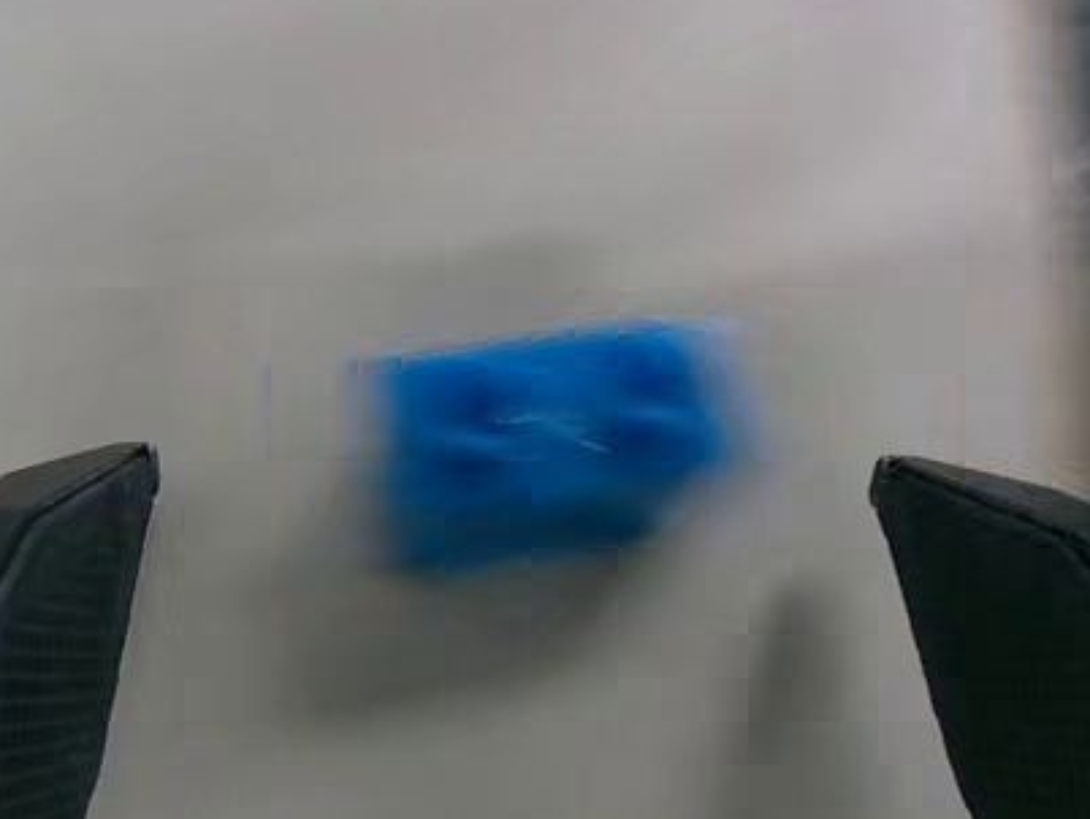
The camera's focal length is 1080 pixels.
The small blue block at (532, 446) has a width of 3.2 cm.
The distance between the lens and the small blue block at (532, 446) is 9.9 cm.
